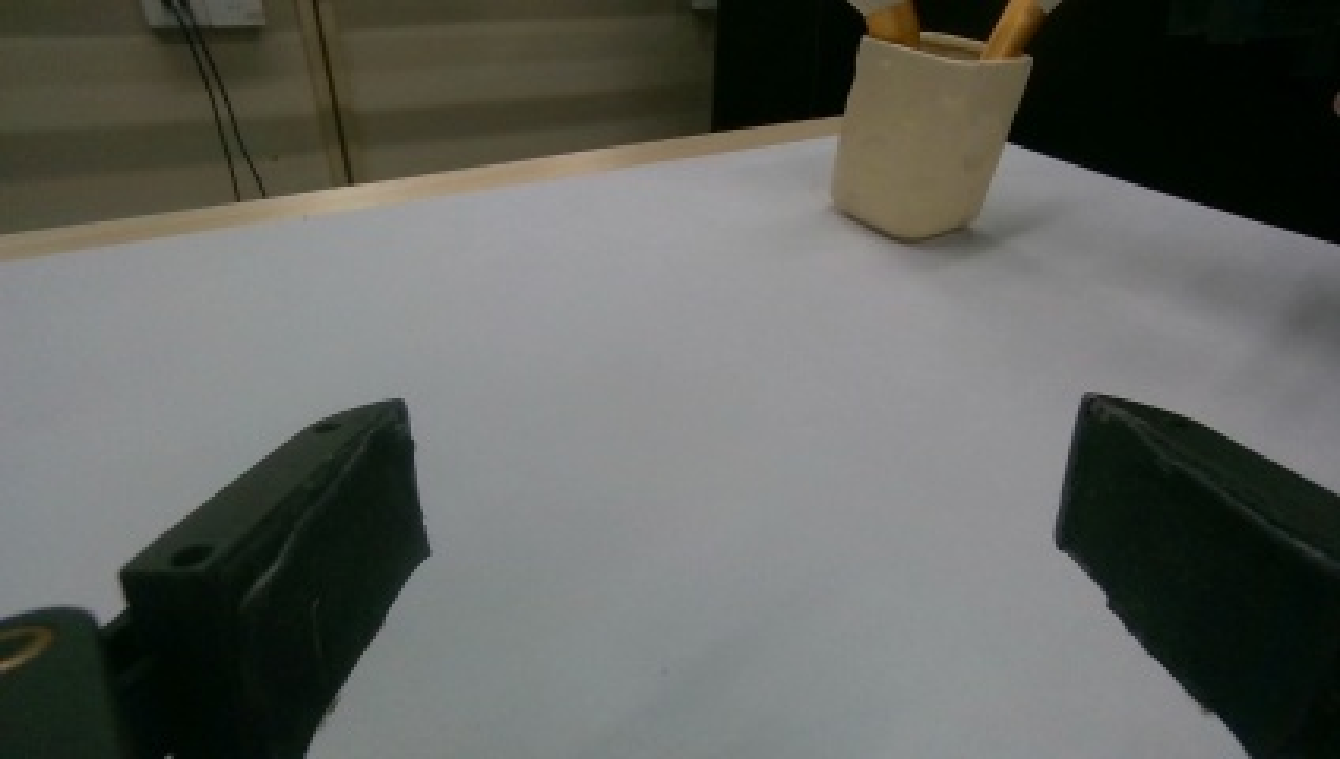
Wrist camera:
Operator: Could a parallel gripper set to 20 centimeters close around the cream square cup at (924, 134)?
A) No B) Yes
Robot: B
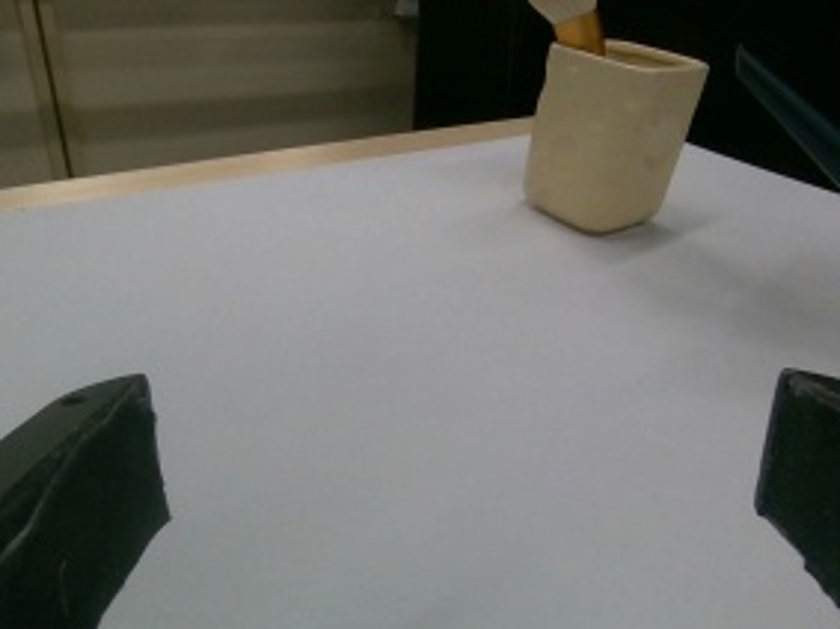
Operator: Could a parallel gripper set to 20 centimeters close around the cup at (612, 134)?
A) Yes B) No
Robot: A
